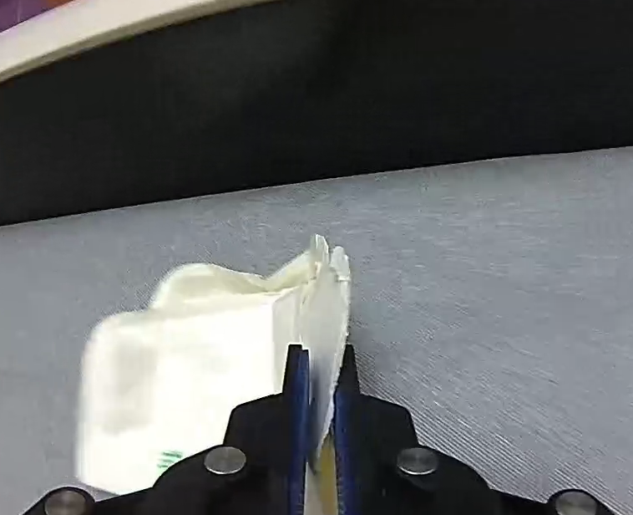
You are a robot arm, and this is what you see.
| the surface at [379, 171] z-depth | 0.221 m |
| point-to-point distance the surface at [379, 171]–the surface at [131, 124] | 0.109 m |
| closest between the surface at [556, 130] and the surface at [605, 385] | the surface at [605, 385] |
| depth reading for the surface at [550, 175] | 0.199 m |
